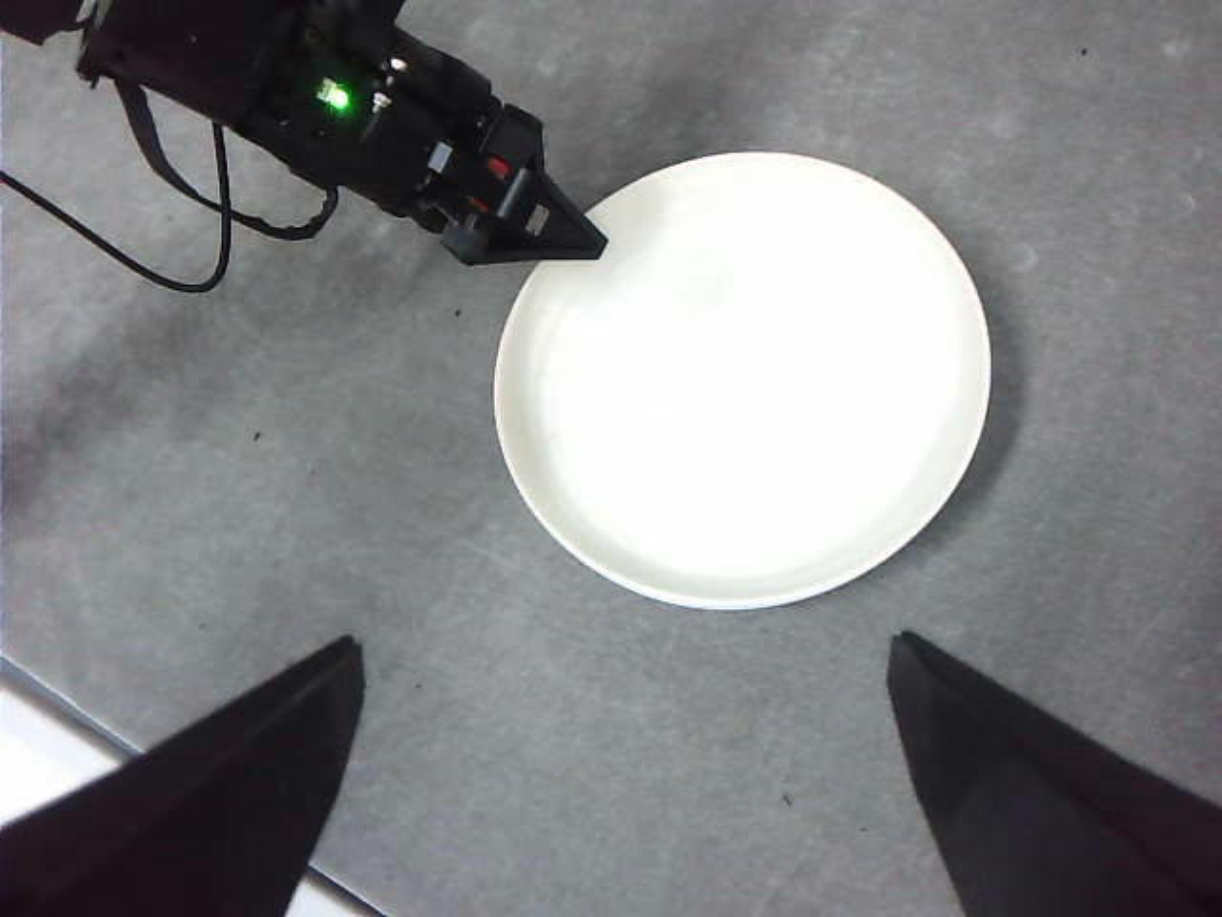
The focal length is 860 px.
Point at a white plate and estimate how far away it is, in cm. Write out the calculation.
Pixel: (745, 400)
Edges: (581, 556), (912, 204)
Apparent size = √((912 - 581)² + (556 - 204)²) = 483 px
True size ≈ 21.2 cm
Depth = focal length · true size / apparent size = 860 · 21.2 / 483 = 37.7 cm
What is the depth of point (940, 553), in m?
0.348
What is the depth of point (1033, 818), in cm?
8.6
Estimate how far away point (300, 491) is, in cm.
42.7
